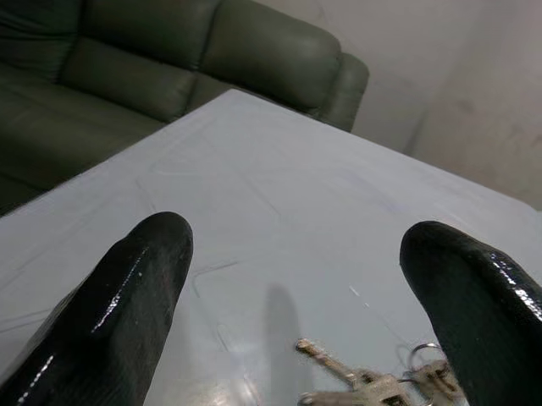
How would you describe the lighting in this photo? Dim indoor lighting
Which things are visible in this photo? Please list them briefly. Keys, table, sofa, wall, gripper fingers
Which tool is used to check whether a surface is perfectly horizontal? A spirit level
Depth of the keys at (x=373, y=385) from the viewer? Approx. 0.169 meters.
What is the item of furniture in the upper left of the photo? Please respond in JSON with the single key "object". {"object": "sofa"}
